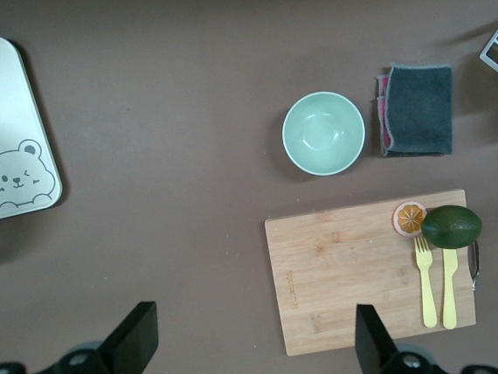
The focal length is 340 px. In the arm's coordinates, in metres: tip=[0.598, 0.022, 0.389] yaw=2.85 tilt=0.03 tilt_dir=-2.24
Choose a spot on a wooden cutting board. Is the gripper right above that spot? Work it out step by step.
Wooden cutting board: at (341, 258)
Spot straight below the gripper: (270, 204)
Gap right in the picture ≈ 0.114 m
Gap up in the picture ≈ -0.089 m
Picture right, in the arm's axes = (cos(yaw), sin(yaw)) = (cos(2.85), sin(2.85)) = (-0.958, 0.287)
Picture up, in the arm's axes = (-sin(yaw), cos(yaw)) = (-0.287, -0.958)
Move = gap right × picture right + gap up × picture up = 0.114 × (-0.958, 0.287) + (-0.089) × (-0.287, -0.958) = (-0.084, 0.118) m
New position = tip + move = (0.598, 0.022) + (-0.084, 0.118) = (0.514, 0.140) m
Distance to move = √((-0.084)² + 0.118²) = 0.145 m
Lined up (within 0.02 m)? 0.145 ≥ 0.02, so no
